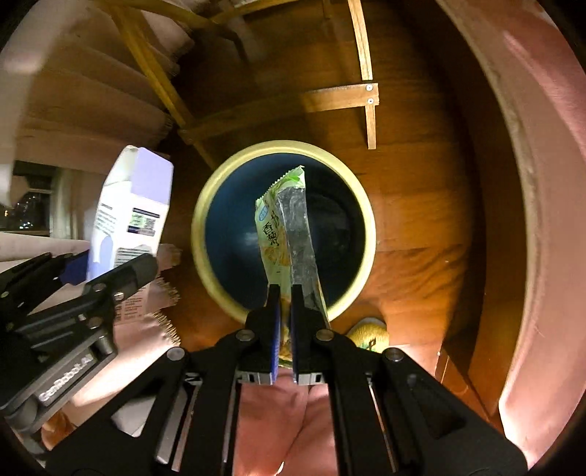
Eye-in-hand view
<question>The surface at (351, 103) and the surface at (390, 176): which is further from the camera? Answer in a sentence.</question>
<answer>In this photo, of the surface at (351, 103) and the surface at (390, 176), the more distant one is the surface at (390, 176).</answer>
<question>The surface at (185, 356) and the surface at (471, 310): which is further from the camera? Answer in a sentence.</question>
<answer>In this photo, of the surface at (185, 356) and the surface at (471, 310), the more distant one is the surface at (471, 310).</answer>
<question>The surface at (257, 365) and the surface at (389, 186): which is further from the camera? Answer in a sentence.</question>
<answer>In this photo, of the surface at (257, 365) and the surface at (389, 186), the more distant one is the surface at (389, 186).</answer>
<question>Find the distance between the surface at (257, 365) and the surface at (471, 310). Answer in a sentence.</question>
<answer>The 3D distance between the surface at (257, 365) and the surface at (471, 310) comes to 22.0 in.</answer>
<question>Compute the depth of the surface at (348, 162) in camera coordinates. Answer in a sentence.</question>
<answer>The surface at (348, 162) sits 18.5 in from the camera.</answer>
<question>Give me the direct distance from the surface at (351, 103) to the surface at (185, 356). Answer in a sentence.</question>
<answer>Between the surface at (351, 103) and the surface at (185, 356), the distance is 16.9 in.</answer>
